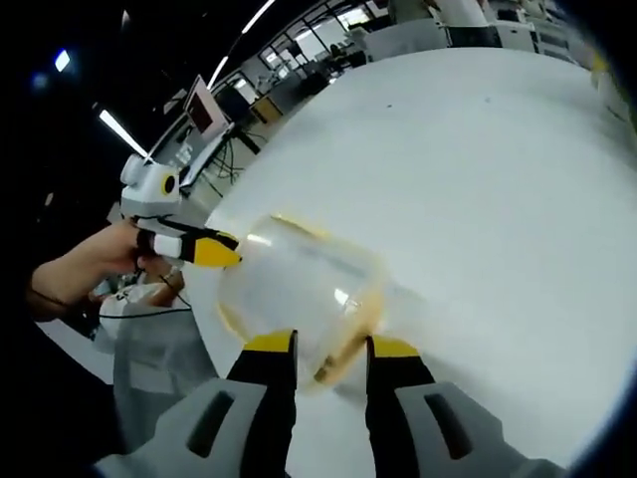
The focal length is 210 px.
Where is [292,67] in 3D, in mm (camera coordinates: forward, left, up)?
(3889, 844, 4388)

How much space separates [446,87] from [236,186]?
0.680 metres

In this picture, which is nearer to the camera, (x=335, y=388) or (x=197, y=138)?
(x=335, y=388)

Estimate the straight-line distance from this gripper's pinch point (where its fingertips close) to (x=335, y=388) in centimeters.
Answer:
8.8

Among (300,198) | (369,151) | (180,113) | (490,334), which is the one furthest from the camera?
(180,113)

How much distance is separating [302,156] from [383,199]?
28.4 cm

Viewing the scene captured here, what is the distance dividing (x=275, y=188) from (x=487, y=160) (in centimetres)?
40.0

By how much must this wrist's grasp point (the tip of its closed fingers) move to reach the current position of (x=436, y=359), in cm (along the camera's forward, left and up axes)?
(0.3, -7.6, -3.8)

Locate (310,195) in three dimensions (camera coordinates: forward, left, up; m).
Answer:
(0.347, 0.026, 0.078)

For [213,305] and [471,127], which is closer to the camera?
[471,127]

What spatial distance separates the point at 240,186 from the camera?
0.617 m

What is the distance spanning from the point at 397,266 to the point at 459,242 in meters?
0.066

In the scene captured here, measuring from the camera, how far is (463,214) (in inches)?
7.10

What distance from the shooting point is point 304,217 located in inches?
12.74

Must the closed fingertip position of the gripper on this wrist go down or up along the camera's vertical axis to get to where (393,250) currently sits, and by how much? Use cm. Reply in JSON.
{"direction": "up", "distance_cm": 4.7}

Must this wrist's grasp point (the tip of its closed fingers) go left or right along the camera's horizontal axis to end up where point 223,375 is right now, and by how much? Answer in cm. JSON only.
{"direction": "left", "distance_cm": 16.4}

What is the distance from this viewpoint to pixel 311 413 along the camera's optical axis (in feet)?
0.509

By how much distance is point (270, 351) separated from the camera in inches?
3.24

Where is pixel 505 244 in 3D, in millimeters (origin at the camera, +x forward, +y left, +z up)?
(140, -163, -2)

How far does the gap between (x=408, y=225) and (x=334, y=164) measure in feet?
0.668

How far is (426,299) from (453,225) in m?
0.079

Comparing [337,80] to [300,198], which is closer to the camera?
[300,198]

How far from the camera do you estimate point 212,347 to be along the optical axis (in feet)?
0.939

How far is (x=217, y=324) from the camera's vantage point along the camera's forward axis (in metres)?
0.309

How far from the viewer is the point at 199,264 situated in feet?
0.604

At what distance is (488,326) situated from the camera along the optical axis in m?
0.120

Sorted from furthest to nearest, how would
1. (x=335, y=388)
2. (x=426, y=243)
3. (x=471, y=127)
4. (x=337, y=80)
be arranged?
(x=337, y=80), (x=471, y=127), (x=426, y=243), (x=335, y=388)
